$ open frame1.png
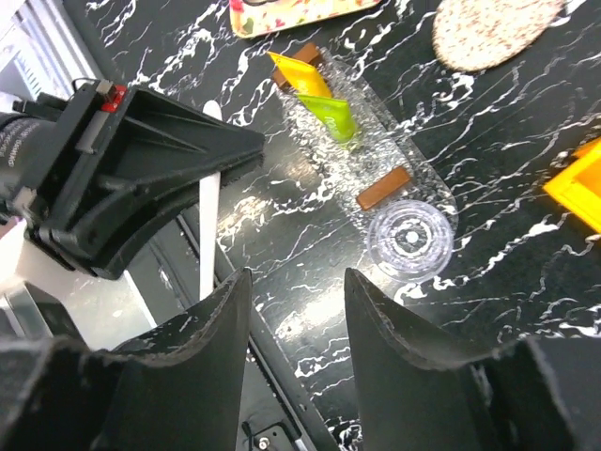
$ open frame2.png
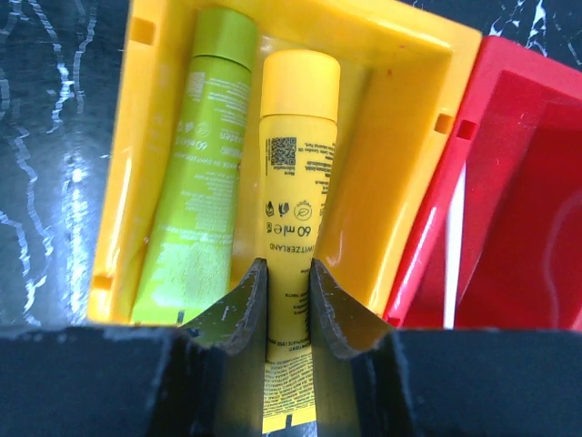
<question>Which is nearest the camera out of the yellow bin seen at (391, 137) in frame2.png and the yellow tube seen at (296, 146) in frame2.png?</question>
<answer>Of the yellow bin seen at (391, 137) in frame2.png and the yellow tube seen at (296, 146) in frame2.png, the shallower in depth is the yellow tube.</answer>
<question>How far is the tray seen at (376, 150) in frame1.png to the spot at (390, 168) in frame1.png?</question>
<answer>The 3D distance between the tray seen at (376, 150) in frame1.png and the spot at (390, 168) in frame1.png comes to 2.9 centimetres.</answer>
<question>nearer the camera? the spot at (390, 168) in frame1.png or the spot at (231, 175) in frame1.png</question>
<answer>The nearer to the camera, of the spot at (390, 168) in frame1.png and the spot at (231, 175) in frame1.png, is the spot at (231, 175) in frame1.png.</answer>
